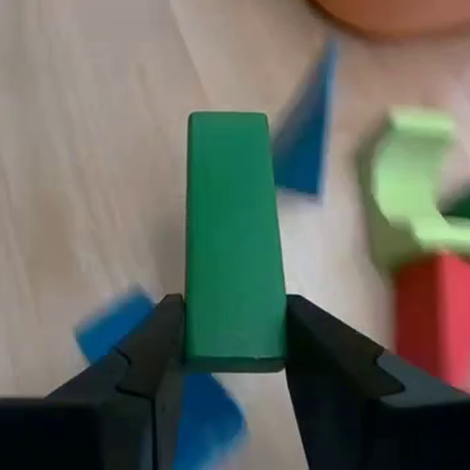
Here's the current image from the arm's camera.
Prompt: How far should the jaws open to grab the long green block at (235, 291)?
Response: 2.3 centimetres

Prompt: Tell me how far into the scene the long green block at (235, 291) sits, measured from the camera.
Response: 9.9 centimetres

